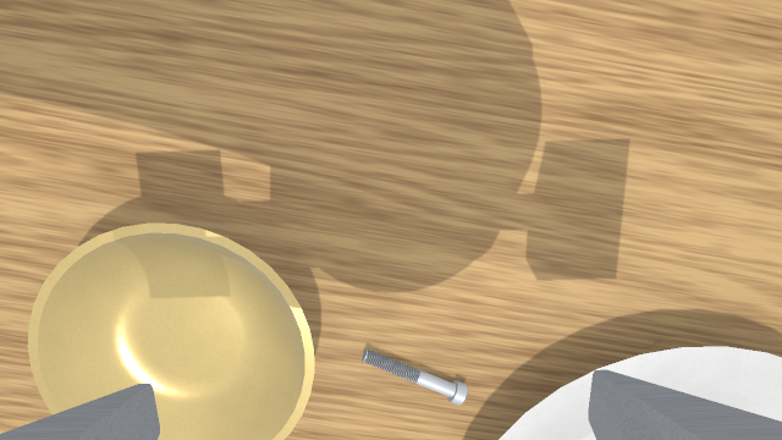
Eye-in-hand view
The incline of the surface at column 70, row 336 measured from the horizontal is 52 deg.
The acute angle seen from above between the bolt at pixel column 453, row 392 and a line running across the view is 25 deg.
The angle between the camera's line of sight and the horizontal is 76 deg.
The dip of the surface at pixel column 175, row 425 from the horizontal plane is 45 deg.
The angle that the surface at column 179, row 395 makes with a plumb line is 74 deg.
